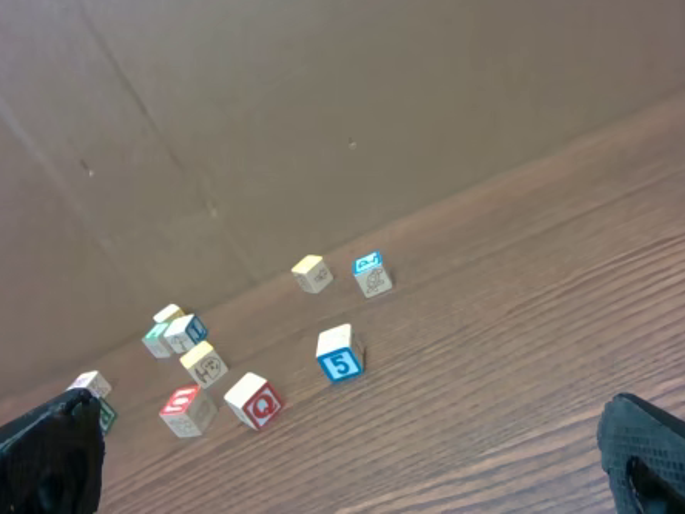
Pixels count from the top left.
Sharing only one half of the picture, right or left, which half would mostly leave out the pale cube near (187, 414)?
right

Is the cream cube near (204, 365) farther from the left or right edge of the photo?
right

